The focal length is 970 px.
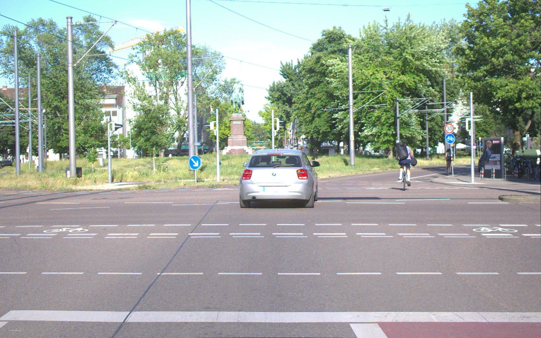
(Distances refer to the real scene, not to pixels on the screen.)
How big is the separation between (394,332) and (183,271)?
4.22 m

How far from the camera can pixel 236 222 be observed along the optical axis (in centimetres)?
1842

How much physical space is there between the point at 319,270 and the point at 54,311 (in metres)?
3.96

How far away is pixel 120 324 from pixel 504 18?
49.4m

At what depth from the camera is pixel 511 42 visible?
54399 mm

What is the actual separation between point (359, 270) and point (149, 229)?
642cm

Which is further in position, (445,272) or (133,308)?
(445,272)

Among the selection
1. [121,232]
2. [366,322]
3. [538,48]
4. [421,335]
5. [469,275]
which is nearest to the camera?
[421,335]

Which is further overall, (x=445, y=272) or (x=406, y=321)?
(x=445, y=272)

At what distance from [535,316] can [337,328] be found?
1.94 meters

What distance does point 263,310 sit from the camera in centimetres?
903

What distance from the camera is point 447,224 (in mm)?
17876

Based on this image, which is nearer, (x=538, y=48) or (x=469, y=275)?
(x=469, y=275)

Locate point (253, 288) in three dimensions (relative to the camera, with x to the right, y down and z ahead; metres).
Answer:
(-0.17, 1.31, 10.40)

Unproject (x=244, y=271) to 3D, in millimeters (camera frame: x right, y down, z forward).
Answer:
(-291, 1274, 11741)

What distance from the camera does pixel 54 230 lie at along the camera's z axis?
55.9 ft

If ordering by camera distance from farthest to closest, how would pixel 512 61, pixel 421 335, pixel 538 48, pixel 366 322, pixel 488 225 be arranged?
pixel 538 48 > pixel 512 61 > pixel 488 225 > pixel 366 322 > pixel 421 335

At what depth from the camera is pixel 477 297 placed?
9.84 meters

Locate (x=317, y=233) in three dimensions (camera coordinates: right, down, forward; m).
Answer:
(0.82, 1.14, 16.29)

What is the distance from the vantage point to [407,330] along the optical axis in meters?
8.12

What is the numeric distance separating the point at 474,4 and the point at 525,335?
190ft

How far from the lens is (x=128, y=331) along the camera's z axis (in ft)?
26.1

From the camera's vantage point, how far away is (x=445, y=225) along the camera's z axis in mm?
17868
